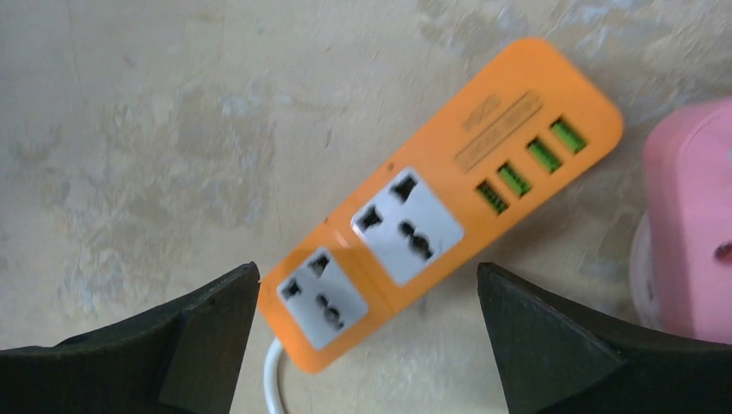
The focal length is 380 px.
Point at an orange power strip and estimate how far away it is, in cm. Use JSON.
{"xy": [526, 127], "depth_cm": 12.5}
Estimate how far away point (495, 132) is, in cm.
12.9
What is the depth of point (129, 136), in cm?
24.3
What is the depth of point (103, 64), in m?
0.250
